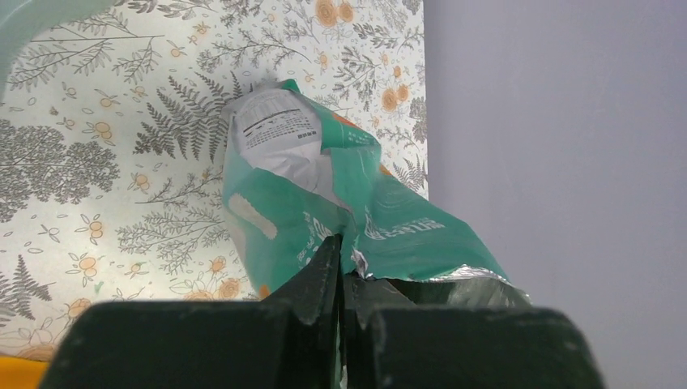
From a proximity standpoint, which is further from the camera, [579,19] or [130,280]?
[579,19]

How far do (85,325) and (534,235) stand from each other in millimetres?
706

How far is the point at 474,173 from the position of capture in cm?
68.5

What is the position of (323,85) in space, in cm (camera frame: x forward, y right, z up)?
(51.2, -3.2, 16.6)

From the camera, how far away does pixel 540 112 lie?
0.58m

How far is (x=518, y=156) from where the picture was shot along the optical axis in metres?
0.62

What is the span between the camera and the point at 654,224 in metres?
0.51

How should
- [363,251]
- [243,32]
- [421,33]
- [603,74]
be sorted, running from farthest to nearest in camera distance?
1. [421,33]
2. [603,74]
3. [243,32]
4. [363,251]

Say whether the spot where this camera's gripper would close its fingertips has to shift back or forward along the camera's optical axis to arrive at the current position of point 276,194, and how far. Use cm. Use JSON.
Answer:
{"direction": "forward", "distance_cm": 4.7}

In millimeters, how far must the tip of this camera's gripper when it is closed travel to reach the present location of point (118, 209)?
303

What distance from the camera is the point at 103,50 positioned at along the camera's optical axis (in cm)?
32.7

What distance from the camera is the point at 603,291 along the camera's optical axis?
1.871ft

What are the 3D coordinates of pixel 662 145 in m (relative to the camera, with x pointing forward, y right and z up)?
(0.482, 0.444, 0.074)

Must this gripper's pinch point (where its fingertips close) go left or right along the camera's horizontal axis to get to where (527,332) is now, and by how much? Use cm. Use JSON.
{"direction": "right", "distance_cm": 1.9}

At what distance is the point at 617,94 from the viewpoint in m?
0.50

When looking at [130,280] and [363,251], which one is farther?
[130,280]

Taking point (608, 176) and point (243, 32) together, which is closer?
point (243, 32)

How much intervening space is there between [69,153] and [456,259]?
1.177ft

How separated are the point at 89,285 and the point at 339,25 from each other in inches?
18.11

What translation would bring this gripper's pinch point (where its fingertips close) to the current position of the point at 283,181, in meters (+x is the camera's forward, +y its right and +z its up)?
(0.045, -0.032, 0.028)

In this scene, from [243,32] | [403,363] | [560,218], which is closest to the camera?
[403,363]

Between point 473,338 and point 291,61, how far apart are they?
0.49 metres

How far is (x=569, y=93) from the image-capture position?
54.5 centimetres

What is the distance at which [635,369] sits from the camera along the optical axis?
1.846 feet

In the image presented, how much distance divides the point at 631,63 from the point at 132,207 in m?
0.67

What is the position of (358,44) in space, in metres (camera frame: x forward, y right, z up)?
(0.550, 0.021, 0.243)

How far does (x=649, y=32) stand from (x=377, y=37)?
14.81 inches
